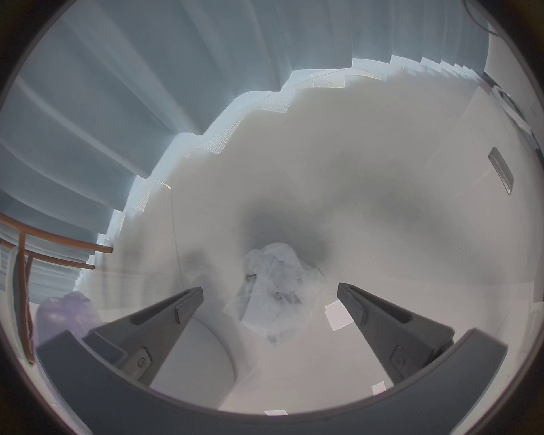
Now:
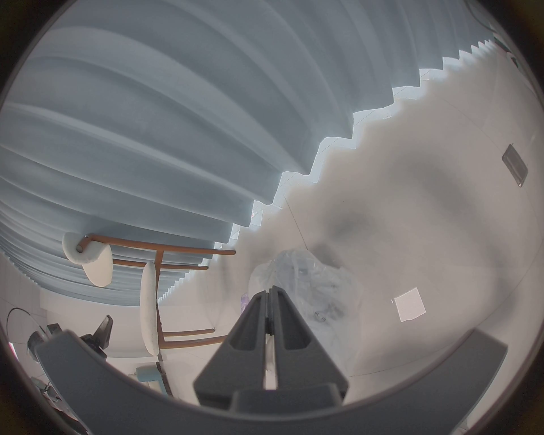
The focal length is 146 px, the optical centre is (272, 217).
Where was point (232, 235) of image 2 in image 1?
[113, 224]
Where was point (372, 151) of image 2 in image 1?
[309, 113]
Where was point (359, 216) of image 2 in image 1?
[268, 206]
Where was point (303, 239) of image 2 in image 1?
[176, 238]
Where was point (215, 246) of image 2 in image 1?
[98, 238]
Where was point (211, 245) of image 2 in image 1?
[93, 237]
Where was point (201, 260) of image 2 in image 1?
[87, 255]
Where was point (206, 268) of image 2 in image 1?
[92, 267]
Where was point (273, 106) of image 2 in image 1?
[166, 23]
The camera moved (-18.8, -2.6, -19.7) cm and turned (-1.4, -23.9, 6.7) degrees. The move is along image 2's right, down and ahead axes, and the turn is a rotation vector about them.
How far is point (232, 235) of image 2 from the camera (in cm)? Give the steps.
In image 1: (113, 224)
Lens distortion: too large to triangulate
Estimated depth ~ 84.0 cm
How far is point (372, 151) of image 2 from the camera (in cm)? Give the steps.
In image 1: (309, 113)
Lens distortion: too large to triangulate
Estimated depth ~ 42.5 cm
